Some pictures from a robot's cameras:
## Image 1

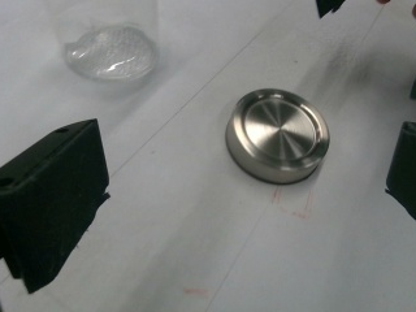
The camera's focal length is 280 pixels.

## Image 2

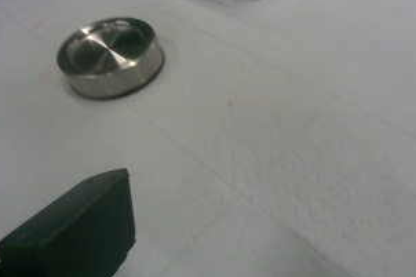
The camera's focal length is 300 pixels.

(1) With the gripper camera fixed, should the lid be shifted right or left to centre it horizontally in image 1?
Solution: Left
